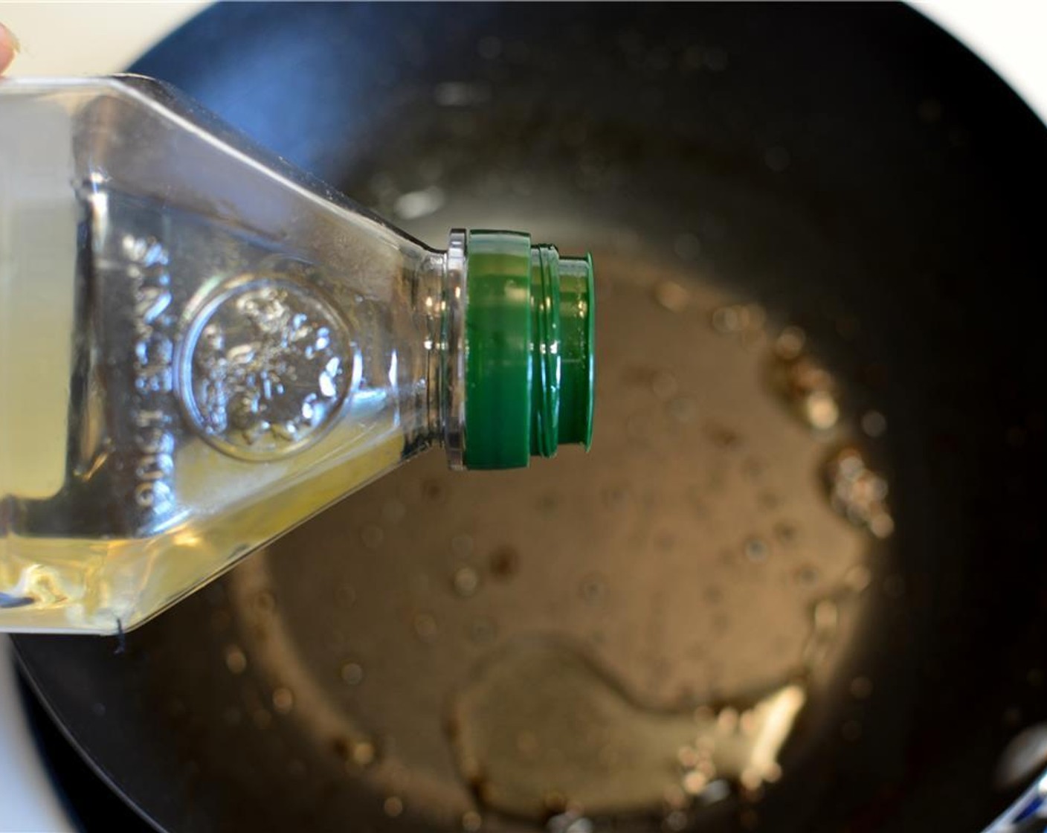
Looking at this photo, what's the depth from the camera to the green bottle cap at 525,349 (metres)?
approx. 0.18 m
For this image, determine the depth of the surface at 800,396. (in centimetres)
approx. 27 cm
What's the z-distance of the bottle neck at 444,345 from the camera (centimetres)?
approx. 19 cm
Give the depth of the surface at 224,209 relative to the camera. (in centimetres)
approx. 19 cm
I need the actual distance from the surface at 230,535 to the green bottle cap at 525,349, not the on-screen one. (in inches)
approx. 2 in
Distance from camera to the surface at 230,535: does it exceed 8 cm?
yes
